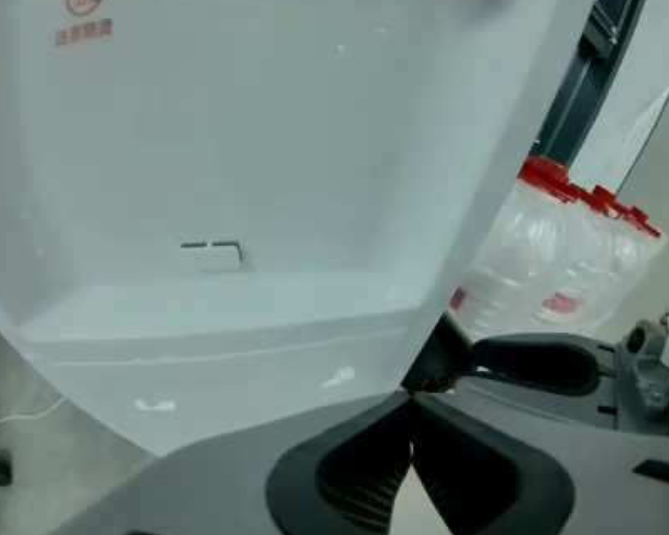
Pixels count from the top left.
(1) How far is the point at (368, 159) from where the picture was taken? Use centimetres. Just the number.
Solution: 11.5
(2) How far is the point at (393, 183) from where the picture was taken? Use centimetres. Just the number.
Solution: 12.5
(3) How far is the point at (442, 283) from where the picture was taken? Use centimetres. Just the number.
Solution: 14.6
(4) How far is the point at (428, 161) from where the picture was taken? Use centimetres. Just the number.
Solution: 11.5
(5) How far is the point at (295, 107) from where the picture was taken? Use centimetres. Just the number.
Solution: 9.6
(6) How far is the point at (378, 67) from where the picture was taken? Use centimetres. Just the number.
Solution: 8.7
